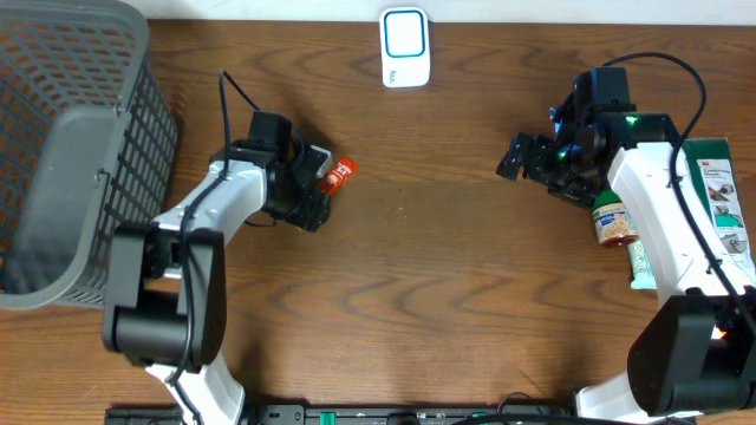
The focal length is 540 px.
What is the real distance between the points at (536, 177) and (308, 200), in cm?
33.8
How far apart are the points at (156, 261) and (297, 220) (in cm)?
33.4
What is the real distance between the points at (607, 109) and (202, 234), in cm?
47.1
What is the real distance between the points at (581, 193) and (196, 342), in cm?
53.8
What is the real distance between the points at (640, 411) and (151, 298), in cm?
47.7
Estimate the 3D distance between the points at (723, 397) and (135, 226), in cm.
53.1
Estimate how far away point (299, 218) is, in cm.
83.0
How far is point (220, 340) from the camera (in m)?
0.521
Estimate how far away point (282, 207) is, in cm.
79.4
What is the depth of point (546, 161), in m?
0.738
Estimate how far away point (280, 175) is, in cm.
71.0
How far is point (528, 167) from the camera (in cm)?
73.1
